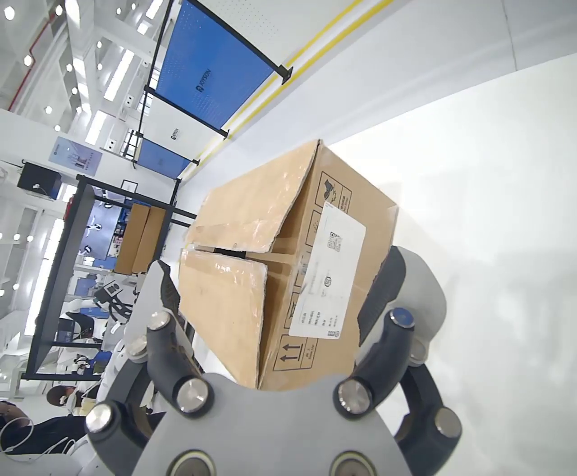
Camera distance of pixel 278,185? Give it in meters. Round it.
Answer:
~0.22 meters
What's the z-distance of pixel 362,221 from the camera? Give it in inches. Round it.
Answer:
~9 inches
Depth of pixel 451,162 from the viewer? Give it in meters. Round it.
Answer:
~0.26 meters
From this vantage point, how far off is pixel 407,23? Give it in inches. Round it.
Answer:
~47 inches
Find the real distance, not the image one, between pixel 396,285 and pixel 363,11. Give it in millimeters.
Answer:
~2328 millimeters
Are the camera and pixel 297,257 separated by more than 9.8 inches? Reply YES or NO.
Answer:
NO
